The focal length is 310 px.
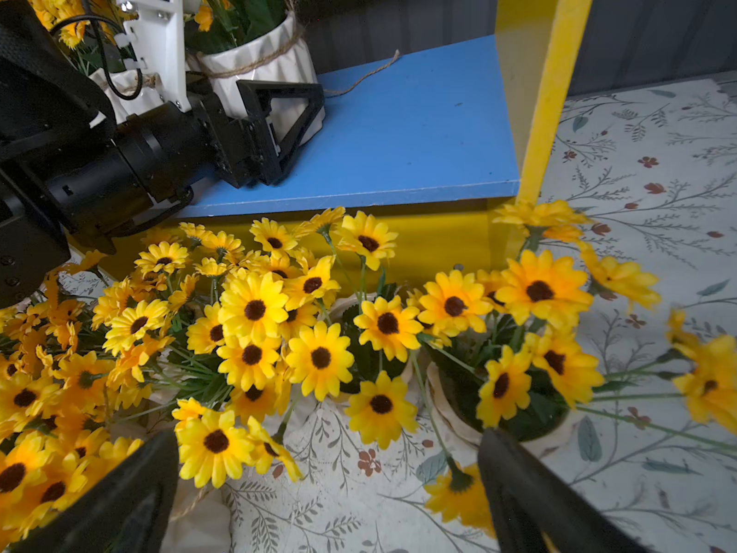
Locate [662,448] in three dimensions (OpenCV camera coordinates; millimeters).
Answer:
(196, 108, 235)

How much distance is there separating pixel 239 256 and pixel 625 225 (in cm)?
37.7

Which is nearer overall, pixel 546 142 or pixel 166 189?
pixel 546 142

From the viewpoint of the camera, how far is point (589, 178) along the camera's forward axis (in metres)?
0.378

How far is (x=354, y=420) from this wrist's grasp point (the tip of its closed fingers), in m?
0.071

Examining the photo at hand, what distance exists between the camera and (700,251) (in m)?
0.308

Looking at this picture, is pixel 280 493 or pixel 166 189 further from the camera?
pixel 280 493

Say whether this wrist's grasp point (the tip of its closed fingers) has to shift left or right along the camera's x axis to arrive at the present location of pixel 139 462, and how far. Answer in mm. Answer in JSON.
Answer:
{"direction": "left", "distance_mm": 47}

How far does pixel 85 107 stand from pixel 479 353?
272mm

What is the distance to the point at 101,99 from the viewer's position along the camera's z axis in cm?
17.5

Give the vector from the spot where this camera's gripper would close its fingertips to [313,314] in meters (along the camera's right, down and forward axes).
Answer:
(-0.025, -0.027, 0.096)

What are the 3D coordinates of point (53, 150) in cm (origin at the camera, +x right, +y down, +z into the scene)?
(-19.4, -7.2, 16.9)

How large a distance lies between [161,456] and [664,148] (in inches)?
20.28

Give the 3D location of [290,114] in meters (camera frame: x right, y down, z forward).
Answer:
(-0.068, -0.131, 0.260)

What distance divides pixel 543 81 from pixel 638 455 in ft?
0.776

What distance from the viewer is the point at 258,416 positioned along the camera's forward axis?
0.168 m

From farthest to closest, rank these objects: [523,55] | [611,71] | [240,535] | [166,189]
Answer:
[611,71] → [240,535] → [166,189] → [523,55]

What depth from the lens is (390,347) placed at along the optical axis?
0.561ft

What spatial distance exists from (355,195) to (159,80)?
180mm

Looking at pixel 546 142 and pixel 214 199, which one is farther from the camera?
pixel 214 199

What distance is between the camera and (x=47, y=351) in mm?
236

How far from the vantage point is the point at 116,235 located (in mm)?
223

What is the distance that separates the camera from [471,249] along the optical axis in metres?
0.339

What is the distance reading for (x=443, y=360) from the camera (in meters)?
0.201

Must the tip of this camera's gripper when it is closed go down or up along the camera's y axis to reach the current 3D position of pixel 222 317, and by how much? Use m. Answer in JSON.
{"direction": "up", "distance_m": 0.029}

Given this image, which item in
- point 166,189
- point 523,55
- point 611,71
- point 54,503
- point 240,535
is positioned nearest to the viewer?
point 54,503

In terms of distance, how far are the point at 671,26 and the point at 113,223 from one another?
64.9 cm
